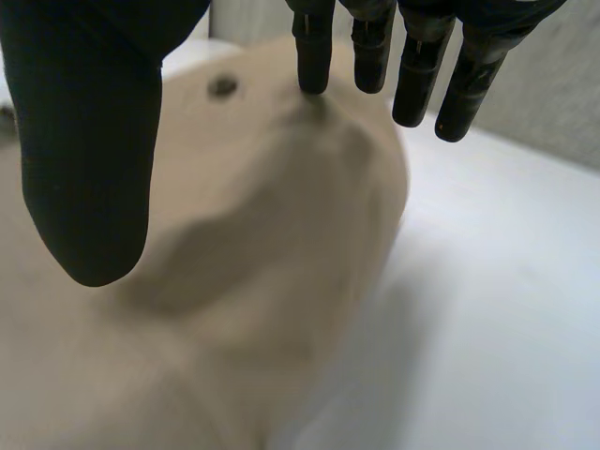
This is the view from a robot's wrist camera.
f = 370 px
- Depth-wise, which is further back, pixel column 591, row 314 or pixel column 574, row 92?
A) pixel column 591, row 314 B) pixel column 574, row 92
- B) pixel column 574, row 92
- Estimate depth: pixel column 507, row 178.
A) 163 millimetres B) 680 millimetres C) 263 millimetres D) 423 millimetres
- D) 423 millimetres
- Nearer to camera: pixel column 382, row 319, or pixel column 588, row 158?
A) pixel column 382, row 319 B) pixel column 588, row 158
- A) pixel column 382, row 319
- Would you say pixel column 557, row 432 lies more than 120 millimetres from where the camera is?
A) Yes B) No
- A) Yes
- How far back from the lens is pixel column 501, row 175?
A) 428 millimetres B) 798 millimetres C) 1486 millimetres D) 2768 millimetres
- A) 428 millimetres
